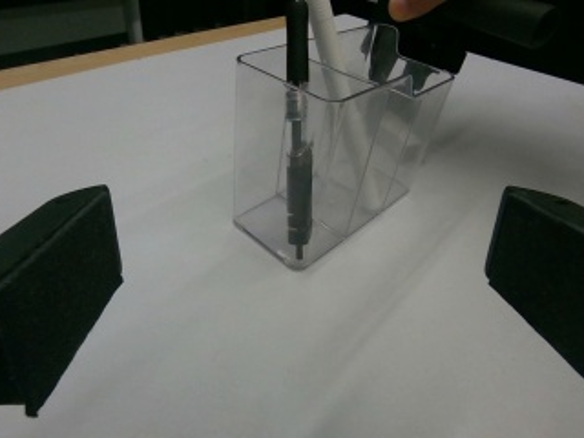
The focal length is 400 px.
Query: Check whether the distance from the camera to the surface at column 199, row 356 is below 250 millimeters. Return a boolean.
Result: true
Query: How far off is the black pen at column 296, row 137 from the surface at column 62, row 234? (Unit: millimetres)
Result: 123 millimeters
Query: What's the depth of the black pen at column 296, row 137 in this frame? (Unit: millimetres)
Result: 176 millimeters
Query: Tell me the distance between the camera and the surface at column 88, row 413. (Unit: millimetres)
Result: 151 millimeters
